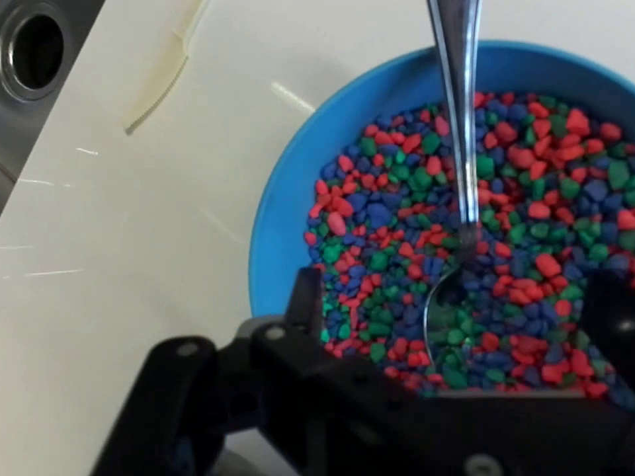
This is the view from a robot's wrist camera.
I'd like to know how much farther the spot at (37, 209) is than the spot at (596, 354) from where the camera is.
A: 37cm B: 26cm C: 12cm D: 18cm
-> D
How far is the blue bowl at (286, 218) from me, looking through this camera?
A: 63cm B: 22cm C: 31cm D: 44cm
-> B
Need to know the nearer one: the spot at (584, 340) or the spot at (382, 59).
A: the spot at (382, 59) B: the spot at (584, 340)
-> B
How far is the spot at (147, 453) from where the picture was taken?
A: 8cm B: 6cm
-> A
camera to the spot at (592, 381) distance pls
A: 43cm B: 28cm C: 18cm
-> C
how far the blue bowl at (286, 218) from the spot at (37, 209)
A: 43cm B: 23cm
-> B
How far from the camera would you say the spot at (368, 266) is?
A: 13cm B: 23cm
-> B
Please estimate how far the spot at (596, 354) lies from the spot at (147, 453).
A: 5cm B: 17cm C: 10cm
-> B
